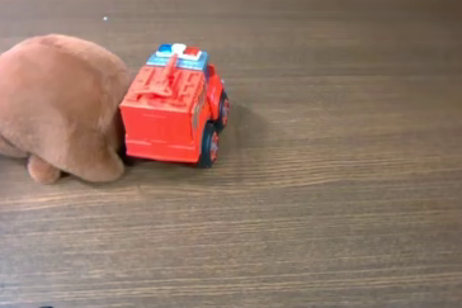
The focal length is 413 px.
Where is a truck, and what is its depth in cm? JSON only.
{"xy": [173, 103], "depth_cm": 25.8}
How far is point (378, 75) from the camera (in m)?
0.416
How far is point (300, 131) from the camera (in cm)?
35.1
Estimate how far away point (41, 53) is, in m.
0.258
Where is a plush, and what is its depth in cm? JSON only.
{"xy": [58, 104], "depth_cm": 26.0}
